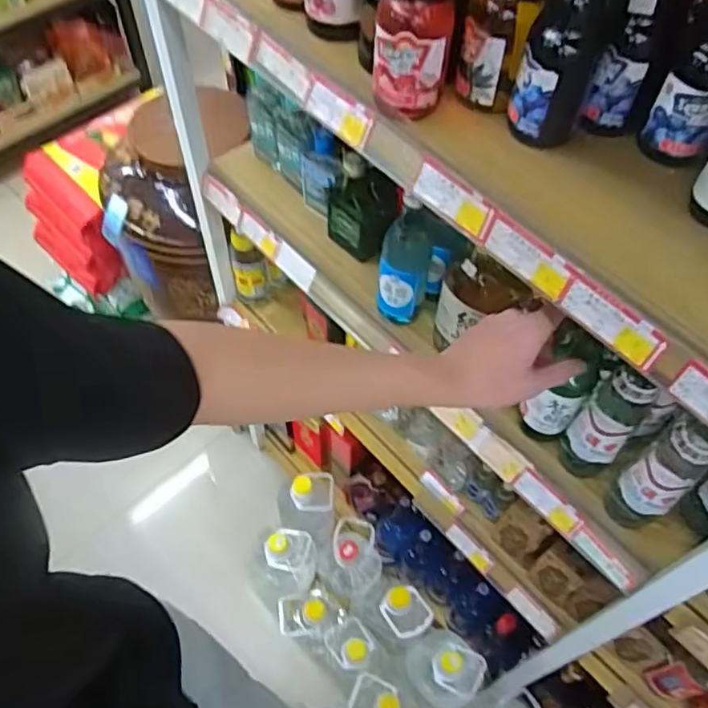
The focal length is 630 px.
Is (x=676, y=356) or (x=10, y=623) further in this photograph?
(x=676, y=356)

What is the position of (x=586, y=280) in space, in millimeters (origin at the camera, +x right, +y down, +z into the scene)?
(191, -55, 530)

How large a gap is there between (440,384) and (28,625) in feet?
1.196

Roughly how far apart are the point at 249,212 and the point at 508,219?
0.542 metres

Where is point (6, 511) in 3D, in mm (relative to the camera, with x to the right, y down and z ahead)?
(-233, 109, 412)

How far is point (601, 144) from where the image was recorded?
24.93 inches

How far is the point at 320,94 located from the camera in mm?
683

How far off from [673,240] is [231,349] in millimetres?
398

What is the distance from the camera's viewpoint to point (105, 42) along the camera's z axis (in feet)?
8.097

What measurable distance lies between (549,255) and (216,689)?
29.93 inches

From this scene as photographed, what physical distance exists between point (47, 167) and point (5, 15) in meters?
0.983

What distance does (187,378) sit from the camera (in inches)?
15.75

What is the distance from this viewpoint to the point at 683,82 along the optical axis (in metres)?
0.575

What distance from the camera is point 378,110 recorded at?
645mm

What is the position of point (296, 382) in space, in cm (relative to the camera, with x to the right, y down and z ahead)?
(-4.7, 2.8, 51.1)

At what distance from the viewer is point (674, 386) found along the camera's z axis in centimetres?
50.1

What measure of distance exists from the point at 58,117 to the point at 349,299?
204.6cm

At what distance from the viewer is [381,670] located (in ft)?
4.285

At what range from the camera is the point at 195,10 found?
0.791 metres
